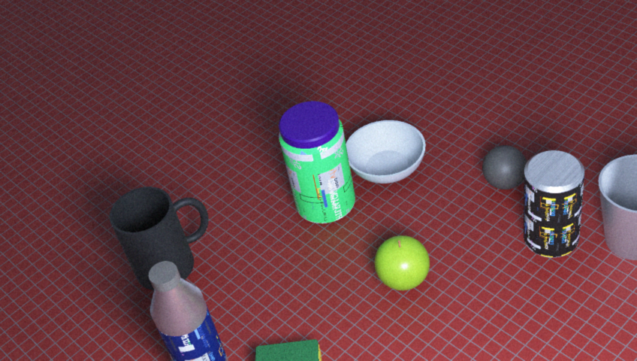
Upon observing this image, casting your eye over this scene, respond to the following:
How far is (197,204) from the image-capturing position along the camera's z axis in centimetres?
114.0

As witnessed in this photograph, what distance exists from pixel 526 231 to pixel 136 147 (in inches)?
23.11

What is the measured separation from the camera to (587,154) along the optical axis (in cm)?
121.0

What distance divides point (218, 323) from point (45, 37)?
28.84 inches

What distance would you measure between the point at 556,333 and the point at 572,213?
13.7 centimetres

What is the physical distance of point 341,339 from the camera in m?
1.067

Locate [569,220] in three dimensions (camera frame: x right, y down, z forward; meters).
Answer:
(0.287, 0.046, 1.054)

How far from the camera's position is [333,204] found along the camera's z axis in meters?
1.168

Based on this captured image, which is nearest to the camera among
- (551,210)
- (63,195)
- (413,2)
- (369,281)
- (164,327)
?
(164,327)

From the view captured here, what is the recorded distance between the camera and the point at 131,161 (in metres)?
1.337

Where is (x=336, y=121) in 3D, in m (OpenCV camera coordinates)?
(0.021, -0.071, 1.106)

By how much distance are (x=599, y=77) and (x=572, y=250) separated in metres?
0.326

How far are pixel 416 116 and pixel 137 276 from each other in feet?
1.481

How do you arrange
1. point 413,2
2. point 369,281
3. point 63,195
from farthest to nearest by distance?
1. point 413,2
2. point 63,195
3. point 369,281

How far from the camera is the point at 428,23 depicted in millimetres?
1458

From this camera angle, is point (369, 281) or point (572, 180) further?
point (369, 281)

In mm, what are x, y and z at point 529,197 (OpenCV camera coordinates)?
(241, 19, 1048)

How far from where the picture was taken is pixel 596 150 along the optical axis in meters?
1.213

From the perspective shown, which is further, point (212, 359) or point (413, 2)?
point (413, 2)

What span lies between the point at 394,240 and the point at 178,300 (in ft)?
0.898

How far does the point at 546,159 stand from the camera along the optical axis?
1048 mm

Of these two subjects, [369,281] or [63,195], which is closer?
[369,281]

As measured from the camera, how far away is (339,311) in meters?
1.095
